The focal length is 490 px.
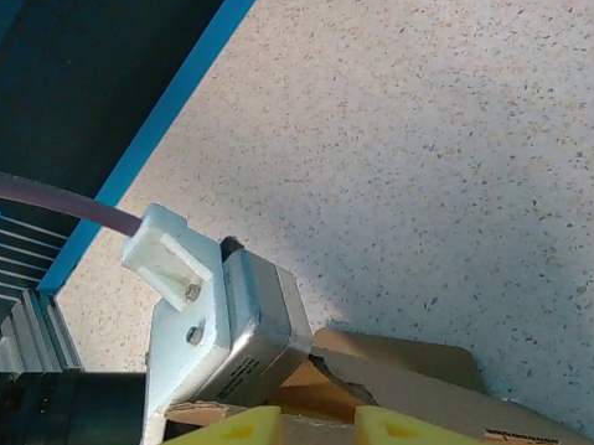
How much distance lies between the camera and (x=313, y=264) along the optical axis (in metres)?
0.381

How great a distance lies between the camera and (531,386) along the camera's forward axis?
25.9cm

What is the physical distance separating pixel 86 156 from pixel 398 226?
0.439 m

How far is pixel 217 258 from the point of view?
15.7cm

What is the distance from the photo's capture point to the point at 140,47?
58.9 cm

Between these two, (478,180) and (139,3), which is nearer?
(478,180)

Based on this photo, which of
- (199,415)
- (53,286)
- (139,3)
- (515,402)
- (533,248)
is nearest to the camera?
(199,415)

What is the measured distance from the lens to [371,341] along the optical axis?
31.8cm

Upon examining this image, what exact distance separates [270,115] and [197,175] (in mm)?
102

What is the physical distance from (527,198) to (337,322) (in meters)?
0.152

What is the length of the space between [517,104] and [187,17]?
1.406 ft

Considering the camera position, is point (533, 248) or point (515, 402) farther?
point (533, 248)

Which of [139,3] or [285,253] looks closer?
[285,253]

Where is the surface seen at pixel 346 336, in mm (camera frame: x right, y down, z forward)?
(34, 79, 331)

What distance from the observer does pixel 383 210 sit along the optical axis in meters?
0.360

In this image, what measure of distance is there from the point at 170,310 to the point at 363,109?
0.285 meters

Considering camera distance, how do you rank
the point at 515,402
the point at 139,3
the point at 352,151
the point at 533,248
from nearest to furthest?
the point at 515,402 < the point at 533,248 < the point at 352,151 < the point at 139,3

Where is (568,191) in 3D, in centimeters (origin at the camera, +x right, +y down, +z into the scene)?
(16.2, -1.9, 28.5)

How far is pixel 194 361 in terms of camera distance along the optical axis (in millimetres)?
142

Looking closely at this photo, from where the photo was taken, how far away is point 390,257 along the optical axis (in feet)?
1.122

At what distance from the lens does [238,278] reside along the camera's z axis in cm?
14.8

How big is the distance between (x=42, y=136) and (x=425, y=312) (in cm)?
49.1

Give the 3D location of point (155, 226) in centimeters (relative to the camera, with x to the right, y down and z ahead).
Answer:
(-4.4, 0.1, 15.4)
